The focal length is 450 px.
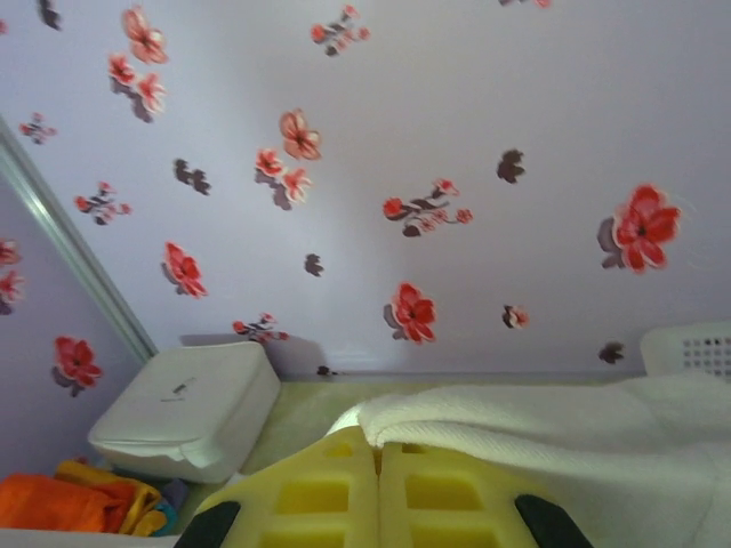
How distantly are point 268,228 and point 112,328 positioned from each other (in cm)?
45.7

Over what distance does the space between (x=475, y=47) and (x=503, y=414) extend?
1.612 feet

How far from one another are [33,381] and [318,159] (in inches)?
24.91

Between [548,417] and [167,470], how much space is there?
71.9 centimetres

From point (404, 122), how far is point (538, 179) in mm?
178

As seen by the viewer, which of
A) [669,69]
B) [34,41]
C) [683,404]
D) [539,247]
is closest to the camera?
[683,404]

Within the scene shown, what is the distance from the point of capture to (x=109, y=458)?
0.695 metres

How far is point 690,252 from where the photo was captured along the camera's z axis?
534 mm

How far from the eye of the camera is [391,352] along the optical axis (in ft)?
2.509

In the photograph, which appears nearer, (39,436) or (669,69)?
(669,69)

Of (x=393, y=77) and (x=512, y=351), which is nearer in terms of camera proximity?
(x=393, y=77)

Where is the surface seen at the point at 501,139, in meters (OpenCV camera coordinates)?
(0.159, -0.161, 0.528)

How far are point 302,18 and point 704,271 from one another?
57.3 cm

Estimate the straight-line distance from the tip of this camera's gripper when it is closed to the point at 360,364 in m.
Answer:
0.721

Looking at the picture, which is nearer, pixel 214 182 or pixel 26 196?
pixel 214 182

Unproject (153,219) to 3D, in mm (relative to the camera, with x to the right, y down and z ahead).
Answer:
(-369, -94, 758)

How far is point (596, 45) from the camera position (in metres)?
0.451

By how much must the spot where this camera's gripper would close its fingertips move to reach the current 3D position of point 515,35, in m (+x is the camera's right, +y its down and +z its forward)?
(0.154, -0.290, 0.374)

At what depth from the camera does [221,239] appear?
73.9cm

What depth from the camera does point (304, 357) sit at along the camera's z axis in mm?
836

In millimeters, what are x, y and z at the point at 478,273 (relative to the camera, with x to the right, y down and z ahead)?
(156, -2, 634)

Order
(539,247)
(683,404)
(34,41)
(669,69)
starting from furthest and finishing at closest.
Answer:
(34,41) > (539,247) > (669,69) > (683,404)

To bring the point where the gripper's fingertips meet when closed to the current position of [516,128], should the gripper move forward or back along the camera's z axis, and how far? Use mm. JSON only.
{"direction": "forward", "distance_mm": 424}

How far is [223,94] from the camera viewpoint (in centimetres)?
59.9

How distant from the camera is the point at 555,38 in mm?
458

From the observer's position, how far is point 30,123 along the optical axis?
718 millimetres

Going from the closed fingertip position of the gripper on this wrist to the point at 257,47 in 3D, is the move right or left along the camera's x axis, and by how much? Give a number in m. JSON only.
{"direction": "left", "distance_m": 0.141}
